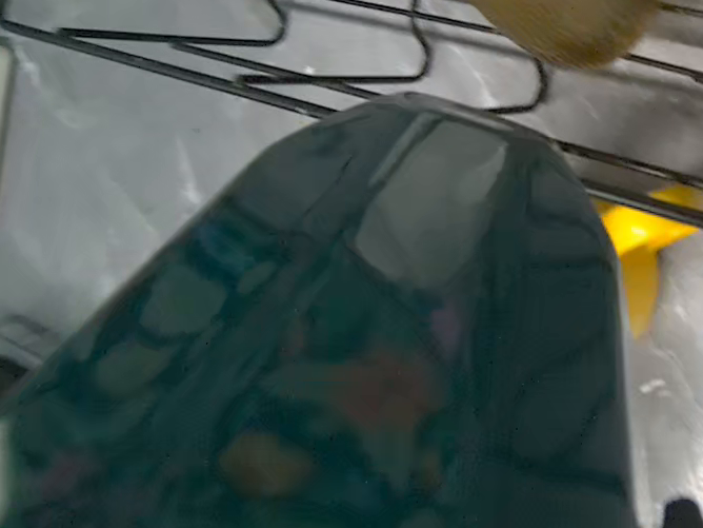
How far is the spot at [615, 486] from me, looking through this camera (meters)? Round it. ~0.08 meters
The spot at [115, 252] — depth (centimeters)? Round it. ~57 centimeters
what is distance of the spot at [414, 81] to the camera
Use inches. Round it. ~16 inches
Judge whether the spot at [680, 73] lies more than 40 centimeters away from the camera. Nope
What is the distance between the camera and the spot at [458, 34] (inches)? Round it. ~15 inches
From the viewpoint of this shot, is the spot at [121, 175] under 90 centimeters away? Yep
